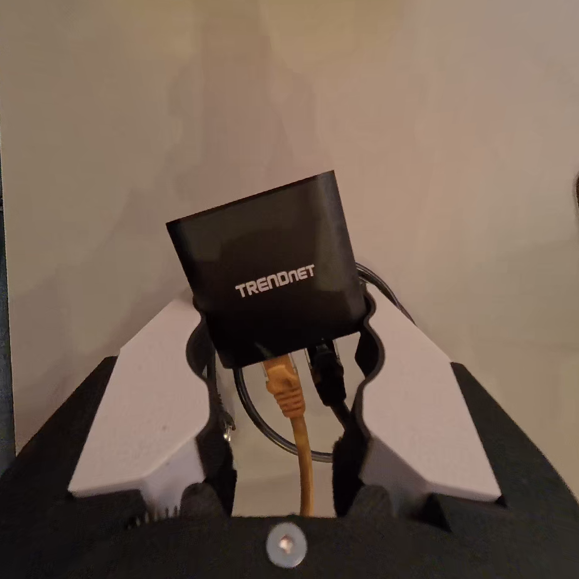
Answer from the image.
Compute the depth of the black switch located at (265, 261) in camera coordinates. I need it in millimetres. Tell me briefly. About 102 mm.
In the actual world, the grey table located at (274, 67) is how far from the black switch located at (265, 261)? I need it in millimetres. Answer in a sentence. It comes to 239 mm.
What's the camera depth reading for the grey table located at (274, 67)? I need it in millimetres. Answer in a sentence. I'd estimate 276 mm.
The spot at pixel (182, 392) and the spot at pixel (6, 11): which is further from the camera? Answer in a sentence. The spot at pixel (6, 11) is the more distant one.
